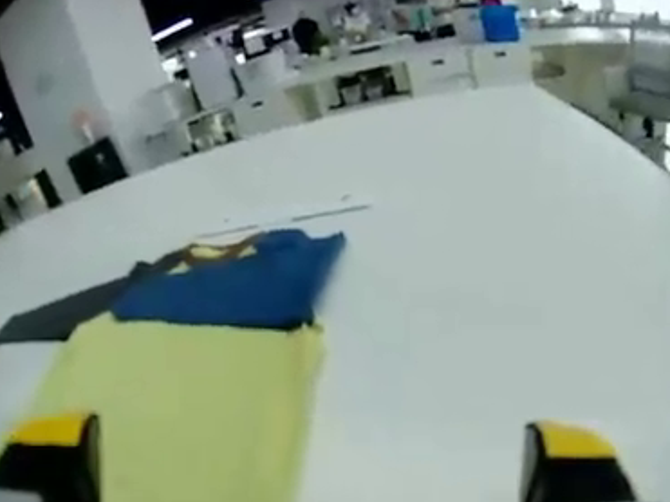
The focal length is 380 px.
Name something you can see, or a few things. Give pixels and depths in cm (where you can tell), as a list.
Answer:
- blue garment (233, 278): 43.5 cm
- chair (649, 80)
- dark sheet (62, 311): 49.6 cm
- yellow cloth (197, 441): 25.3 cm

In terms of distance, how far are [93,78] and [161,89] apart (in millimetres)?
578

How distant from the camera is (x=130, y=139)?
2.562 m

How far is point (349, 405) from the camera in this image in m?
0.259

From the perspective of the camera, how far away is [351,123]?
92.7 centimetres

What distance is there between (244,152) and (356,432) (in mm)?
878

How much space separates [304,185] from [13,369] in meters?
0.571

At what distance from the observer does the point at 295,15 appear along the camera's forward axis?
5634 millimetres

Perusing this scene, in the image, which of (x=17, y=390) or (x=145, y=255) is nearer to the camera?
(x=17, y=390)

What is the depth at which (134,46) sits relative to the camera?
259.9 centimetres

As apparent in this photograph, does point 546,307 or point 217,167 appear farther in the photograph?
point 217,167

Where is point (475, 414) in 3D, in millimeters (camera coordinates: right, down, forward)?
(95, 108, 224)

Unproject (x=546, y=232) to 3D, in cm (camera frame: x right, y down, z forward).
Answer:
(22.6, -1.9, 36.0)

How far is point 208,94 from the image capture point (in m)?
2.344

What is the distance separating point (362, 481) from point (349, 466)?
0.014m

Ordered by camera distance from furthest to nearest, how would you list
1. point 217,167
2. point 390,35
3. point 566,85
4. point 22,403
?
point 390,35 → point 566,85 → point 217,167 → point 22,403

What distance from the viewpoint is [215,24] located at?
5.510 meters

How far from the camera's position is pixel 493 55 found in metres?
1.954
